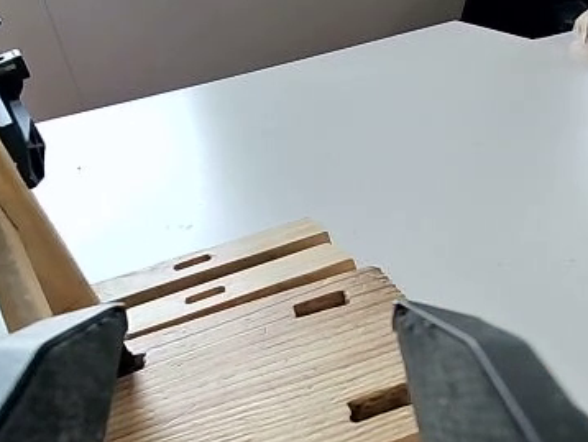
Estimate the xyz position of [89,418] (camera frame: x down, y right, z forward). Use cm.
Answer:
(3.3, -3.4, 7.9)

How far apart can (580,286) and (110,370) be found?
318mm

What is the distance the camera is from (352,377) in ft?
0.805

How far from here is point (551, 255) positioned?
0.353 meters

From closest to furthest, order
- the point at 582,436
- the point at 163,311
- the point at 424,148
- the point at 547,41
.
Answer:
the point at 582,436, the point at 163,311, the point at 424,148, the point at 547,41

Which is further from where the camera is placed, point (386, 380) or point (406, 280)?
point (406, 280)

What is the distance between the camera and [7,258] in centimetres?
18.9

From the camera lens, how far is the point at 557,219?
0.390 m

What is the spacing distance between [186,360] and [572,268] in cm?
25.9

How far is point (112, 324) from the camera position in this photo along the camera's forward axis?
0.304 ft

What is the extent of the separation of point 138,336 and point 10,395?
25.8cm

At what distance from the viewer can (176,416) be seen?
24.1 centimetres

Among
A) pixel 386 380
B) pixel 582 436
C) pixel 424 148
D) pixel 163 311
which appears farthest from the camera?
pixel 424 148

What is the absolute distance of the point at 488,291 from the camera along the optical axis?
13.02 inches

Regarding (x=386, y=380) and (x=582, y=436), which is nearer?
(x=582, y=436)

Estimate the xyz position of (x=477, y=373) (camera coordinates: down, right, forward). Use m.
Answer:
(0.021, 0.025, 0.068)

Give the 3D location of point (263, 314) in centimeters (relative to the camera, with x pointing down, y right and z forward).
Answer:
(5.8, -1.9, 30.2)

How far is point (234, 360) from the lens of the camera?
27.0cm

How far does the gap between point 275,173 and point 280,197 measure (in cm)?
5.5

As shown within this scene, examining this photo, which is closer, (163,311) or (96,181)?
(163,311)

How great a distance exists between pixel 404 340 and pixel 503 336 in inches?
0.97

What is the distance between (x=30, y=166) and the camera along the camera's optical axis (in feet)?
0.834

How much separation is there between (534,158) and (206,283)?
0.330 m
